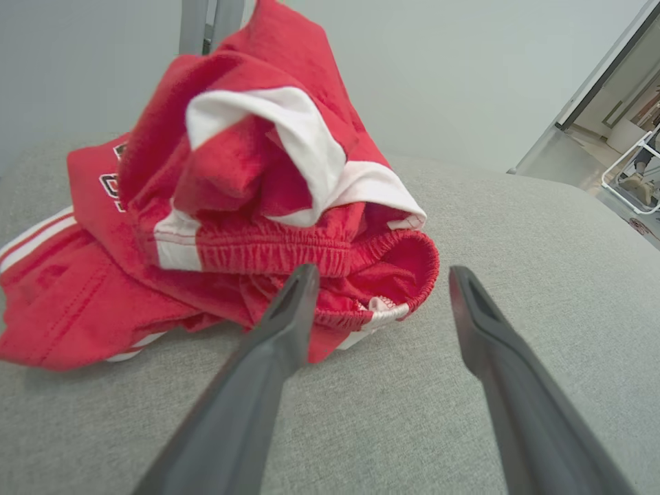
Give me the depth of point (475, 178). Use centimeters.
~50.2 centimeters
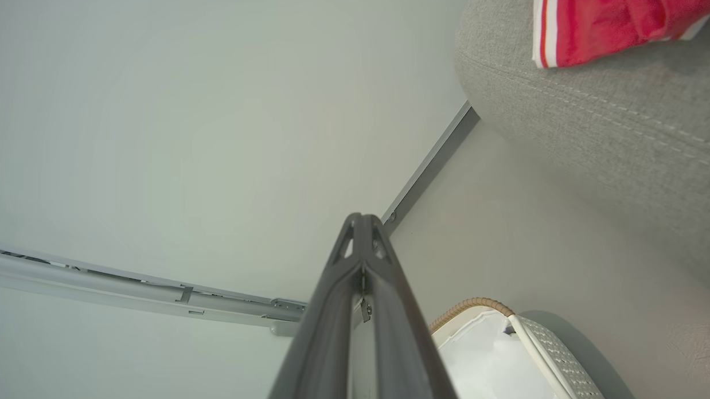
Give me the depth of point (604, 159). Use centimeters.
~17.5 centimeters
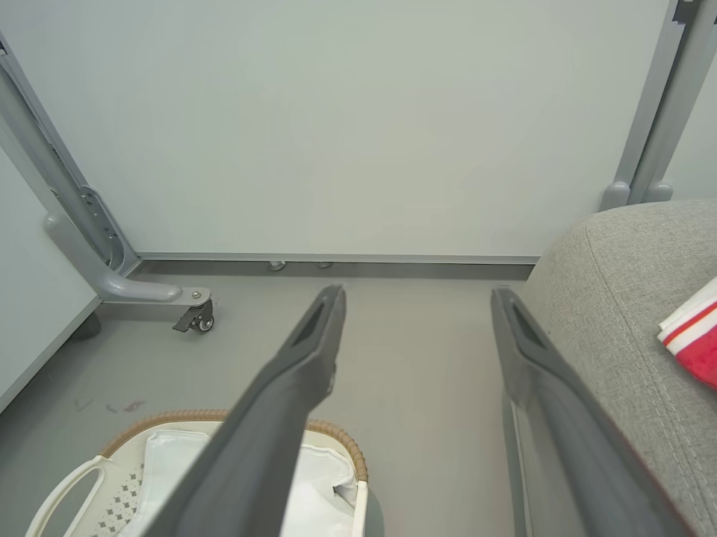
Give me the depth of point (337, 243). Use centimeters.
~73.6 centimeters
